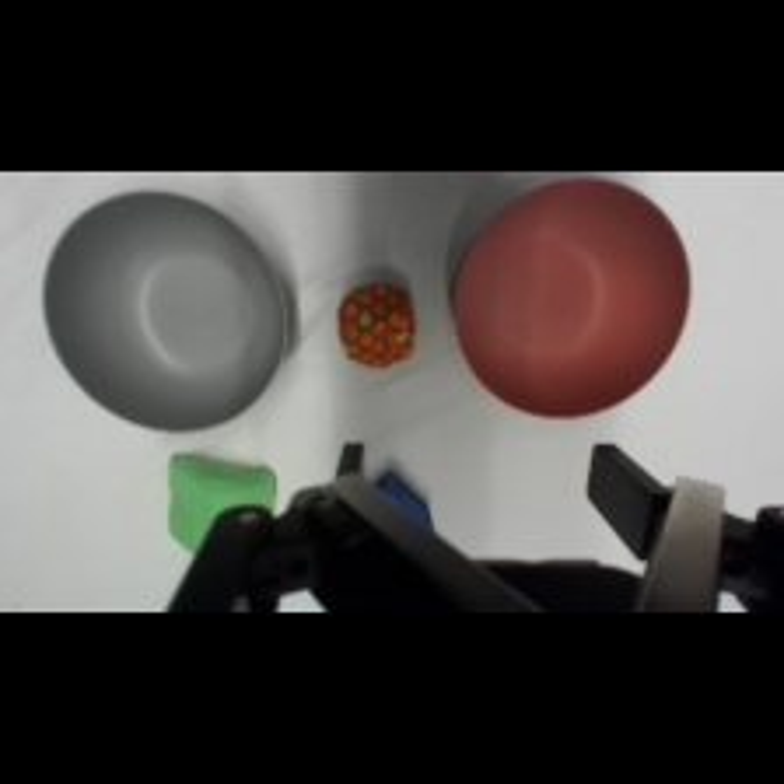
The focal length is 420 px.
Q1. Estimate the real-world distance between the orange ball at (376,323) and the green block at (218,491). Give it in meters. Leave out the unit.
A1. 0.199

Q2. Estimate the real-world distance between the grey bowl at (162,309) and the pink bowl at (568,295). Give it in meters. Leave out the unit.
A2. 0.349

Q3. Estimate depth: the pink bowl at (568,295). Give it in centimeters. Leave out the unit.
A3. 36.5

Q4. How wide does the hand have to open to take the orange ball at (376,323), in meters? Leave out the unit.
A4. 0.059

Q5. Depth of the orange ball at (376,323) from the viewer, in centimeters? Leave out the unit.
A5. 31.8

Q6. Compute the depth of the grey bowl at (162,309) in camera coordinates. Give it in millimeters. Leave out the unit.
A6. 363

